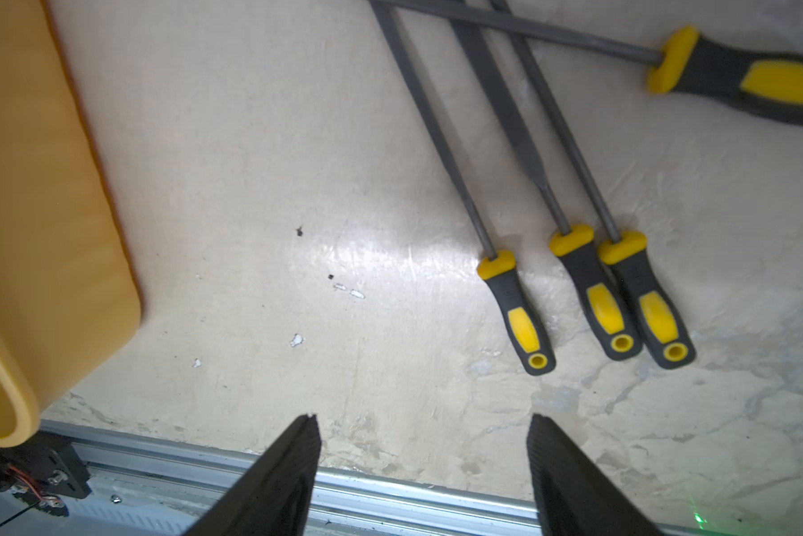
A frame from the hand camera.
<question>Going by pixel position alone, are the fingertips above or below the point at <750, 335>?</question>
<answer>below</answer>
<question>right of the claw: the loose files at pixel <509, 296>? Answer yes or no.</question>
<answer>yes</answer>
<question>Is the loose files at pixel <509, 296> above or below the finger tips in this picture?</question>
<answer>above</answer>
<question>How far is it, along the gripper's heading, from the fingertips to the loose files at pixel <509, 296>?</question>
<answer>roughly 5.0 centimeters</answer>
